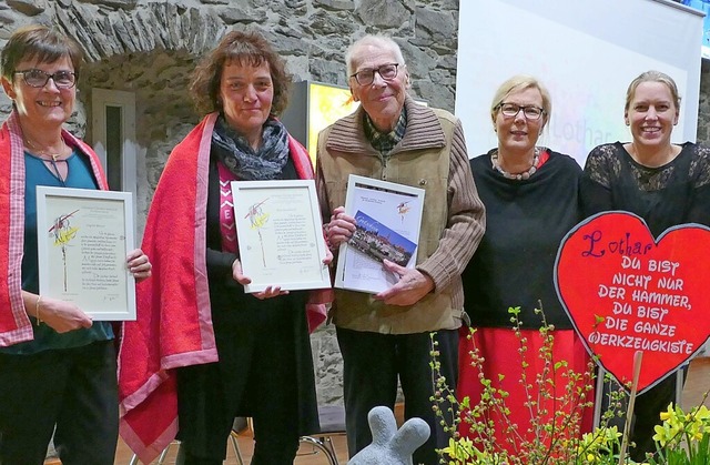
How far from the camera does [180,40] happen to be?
369 cm

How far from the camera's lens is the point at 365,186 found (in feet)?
7.08

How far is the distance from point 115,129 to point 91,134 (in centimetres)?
13

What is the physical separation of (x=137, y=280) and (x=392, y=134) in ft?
2.72

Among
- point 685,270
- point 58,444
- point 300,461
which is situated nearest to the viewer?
point 685,270

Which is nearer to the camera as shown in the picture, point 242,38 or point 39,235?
point 39,235

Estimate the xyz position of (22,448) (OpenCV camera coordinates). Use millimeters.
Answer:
(-774, 504, 1790)

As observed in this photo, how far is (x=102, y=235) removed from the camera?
184cm

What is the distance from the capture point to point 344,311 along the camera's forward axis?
2.25 meters

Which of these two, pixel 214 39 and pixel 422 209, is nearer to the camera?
pixel 422 209

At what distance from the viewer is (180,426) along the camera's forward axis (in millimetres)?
2102

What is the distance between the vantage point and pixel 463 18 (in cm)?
464

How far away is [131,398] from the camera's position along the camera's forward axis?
2.06 m

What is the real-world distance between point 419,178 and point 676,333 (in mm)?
897

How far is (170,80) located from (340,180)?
6.99 feet

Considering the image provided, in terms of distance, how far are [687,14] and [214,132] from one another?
5317 mm

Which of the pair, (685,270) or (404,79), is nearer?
(685,270)

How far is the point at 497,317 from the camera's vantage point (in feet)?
7.67

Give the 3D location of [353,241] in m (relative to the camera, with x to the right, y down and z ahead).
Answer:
(0.00, 0.02, 2.15)

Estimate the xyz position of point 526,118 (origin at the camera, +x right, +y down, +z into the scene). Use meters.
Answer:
(0.52, -0.35, 2.34)

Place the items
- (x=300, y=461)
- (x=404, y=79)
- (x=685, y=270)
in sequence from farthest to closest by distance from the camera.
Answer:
(x=300, y=461), (x=404, y=79), (x=685, y=270)

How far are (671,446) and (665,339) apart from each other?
1.24 feet

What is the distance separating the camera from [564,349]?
2.35m
